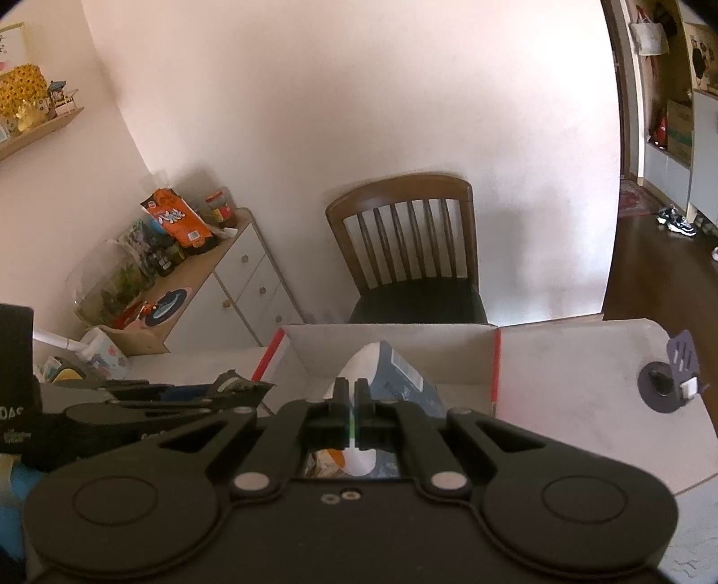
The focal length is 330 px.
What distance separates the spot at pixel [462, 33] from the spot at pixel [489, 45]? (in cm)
around 7.8 cm
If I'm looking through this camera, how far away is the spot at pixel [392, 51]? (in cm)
around 70.1 cm
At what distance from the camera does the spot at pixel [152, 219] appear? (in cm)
around 100.1 cm
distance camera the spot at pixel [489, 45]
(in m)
around 0.630 m
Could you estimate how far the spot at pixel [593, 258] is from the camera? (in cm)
around 99.5 cm
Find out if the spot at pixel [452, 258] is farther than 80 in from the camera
nope
